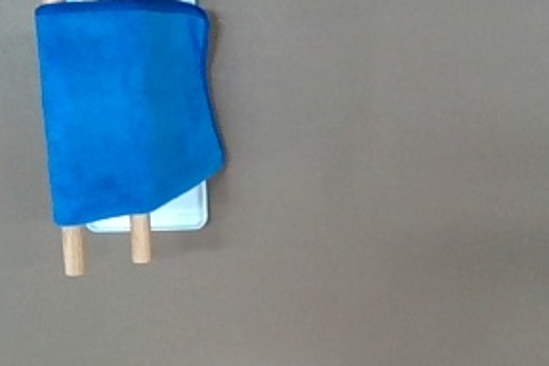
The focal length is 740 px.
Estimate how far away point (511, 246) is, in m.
0.637
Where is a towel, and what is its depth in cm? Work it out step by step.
Position in the image: (130, 122)
Opposite edges: (118, 0), (141, 212)
Span in pixels = sqrt((141 - 118)^2 + (212 - 0)^2) = 213 px
Real span ≈ 14.9 cm
Depth = focal length * real span / span in pixels = 740 * 14.9 / 213 = 51.8 cm
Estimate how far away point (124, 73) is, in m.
0.511
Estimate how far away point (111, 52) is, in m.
0.504
